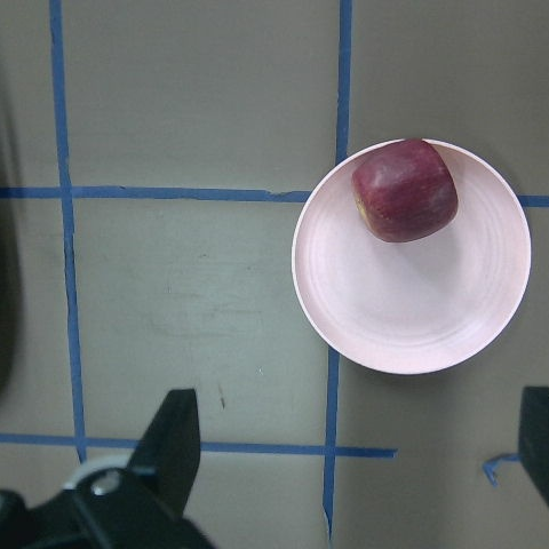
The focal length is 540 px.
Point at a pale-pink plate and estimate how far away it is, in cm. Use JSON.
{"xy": [410, 308], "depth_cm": 47.3}
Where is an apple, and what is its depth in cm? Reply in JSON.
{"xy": [405, 195], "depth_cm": 38.3}
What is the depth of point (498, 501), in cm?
51.3
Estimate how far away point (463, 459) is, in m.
0.51
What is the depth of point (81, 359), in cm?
49.6
